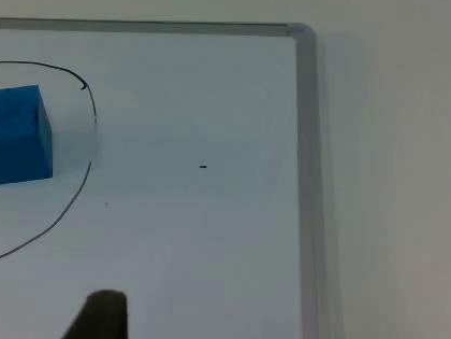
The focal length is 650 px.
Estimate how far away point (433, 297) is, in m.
0.41
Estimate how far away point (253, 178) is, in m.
0.47
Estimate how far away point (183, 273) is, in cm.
42.5
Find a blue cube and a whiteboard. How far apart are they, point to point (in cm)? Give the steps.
Blue cube: pixel (9, 130), depth: about 44.4 cm
Whiteboard: pixel (192, 217), depth: about 45.3 cm
Difference across the image: about 13.9 cm
Depth difference = 45.3 - 44.4 = 0.9 cm
Total distance = sqrt(difference across the image^2 + depth difference^2) = sqrt(13.9^2 + 0.9^2) = 13.9 cm
